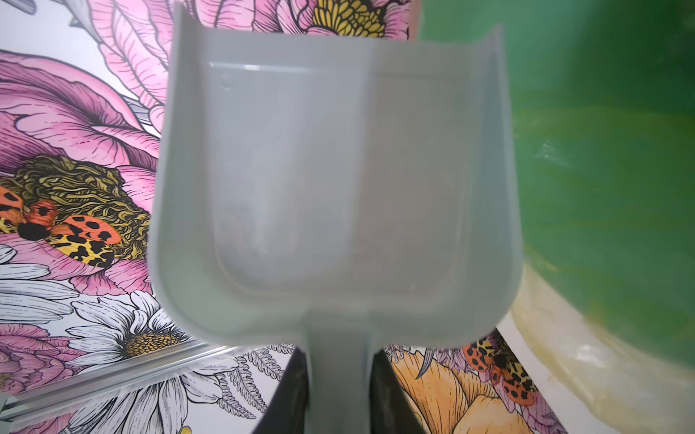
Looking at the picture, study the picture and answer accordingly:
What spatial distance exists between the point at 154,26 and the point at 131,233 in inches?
9.15

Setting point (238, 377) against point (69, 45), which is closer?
point (69, 45)

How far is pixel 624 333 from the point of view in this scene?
0.282 ft

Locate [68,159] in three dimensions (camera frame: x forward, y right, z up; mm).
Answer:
(232, -258, 44)

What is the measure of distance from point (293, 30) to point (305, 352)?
232mm

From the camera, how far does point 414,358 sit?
0.519 metres

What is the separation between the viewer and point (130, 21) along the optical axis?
0.183m

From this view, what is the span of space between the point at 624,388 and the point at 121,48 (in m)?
0.339

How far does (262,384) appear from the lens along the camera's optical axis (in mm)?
490

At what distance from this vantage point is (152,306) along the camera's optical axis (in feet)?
1.348

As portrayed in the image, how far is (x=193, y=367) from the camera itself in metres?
0.507

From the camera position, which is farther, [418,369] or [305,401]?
[418,369]

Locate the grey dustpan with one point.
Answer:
[338,180]

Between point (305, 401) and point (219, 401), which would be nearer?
point (305, 401)

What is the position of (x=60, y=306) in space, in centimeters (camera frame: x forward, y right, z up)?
(35.3, -40.2, -13.2)

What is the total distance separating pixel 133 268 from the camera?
346 mm

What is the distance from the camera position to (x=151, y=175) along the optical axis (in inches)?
10.43

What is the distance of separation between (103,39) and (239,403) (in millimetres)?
550
